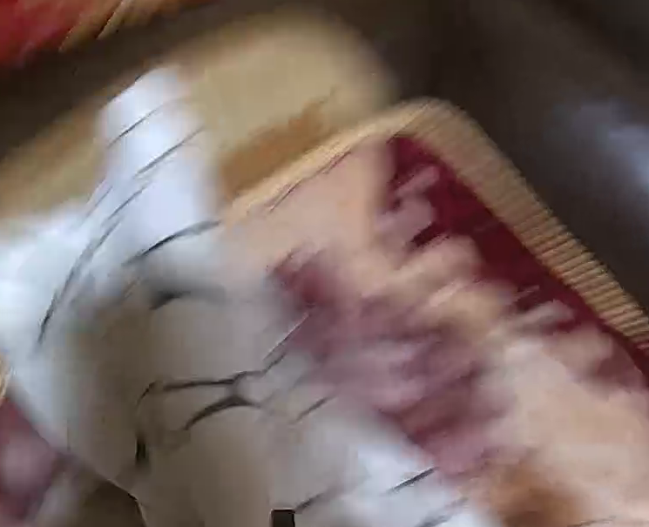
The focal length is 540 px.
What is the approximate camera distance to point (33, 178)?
18.8 centimetres

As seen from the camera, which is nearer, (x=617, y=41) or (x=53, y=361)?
(x=53, y=361)

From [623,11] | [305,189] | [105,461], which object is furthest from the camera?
[623,11]

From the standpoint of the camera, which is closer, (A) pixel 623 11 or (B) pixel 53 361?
(B) pixel 53 361

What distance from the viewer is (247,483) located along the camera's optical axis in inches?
4.11

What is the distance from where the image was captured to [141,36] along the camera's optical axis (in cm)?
25.1

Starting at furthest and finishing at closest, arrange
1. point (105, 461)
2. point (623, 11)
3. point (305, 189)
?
point (623, 11) > point (305, 189) > point (105, 461)

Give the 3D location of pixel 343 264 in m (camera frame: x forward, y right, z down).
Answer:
(0.245, 0.009, 0.000)

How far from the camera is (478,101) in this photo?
1.211 feet

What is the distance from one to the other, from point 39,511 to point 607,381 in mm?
272

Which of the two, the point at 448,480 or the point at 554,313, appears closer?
the point at 448,480

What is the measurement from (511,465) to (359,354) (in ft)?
0.259

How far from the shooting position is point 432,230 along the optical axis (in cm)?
28.4

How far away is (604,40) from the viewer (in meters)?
0.364

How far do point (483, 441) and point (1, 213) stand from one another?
0.210 m

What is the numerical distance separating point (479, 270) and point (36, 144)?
0.223 m

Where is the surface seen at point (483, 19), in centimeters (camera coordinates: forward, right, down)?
(37.1, 12.5, -19.1)

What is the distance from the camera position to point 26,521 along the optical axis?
14.0 centimetres

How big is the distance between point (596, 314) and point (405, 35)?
0.230m

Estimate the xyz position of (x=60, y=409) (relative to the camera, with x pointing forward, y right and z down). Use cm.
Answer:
(13.9, -7.7, 4.1)

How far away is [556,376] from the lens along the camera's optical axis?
0.245 metres

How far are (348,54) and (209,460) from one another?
0.298 meters

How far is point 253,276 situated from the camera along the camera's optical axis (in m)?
0.222
